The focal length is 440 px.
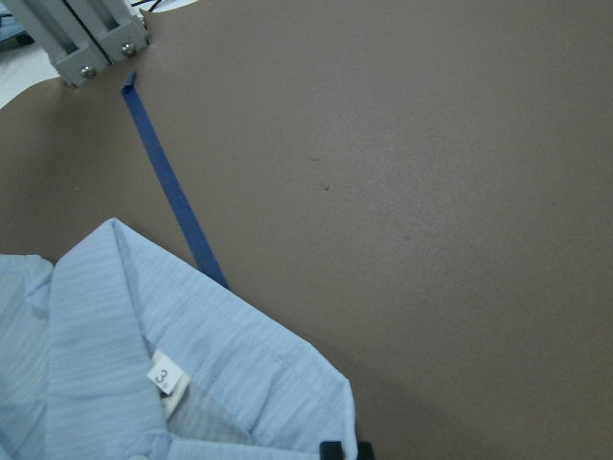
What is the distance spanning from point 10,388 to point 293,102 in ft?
0.717

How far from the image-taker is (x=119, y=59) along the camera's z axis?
1.060 ft

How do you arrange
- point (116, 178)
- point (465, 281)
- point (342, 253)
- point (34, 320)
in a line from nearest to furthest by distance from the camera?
point (465, 281) < point (342, 253) < point (34, 320) < point (116, 178)

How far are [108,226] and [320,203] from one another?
0.389 feet

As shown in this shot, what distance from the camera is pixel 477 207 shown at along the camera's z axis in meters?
0.213

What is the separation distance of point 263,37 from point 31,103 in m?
0.184

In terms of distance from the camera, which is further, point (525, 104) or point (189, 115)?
point (189, 115)

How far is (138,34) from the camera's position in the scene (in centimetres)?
31.7

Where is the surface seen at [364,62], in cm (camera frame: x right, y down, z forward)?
(3.5, -10.3, 27.6)

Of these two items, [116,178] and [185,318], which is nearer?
[185,318]

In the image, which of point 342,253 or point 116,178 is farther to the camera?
point 116,178

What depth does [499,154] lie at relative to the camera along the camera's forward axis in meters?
0.223

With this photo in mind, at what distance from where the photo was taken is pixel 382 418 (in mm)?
177

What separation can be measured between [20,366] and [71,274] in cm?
5.2

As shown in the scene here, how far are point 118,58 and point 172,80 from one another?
5.0 cm

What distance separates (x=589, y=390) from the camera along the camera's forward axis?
165mm

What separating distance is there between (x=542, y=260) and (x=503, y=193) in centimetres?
3.8

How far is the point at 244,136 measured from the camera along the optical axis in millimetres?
269

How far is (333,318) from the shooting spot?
203mm

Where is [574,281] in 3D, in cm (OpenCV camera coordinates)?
(11.2, 2.2, 18.5)

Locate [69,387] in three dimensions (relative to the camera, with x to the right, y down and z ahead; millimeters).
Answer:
(-113, 76, 210)

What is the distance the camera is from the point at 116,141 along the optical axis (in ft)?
0.963

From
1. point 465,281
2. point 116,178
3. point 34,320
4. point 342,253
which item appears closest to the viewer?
point 465,281
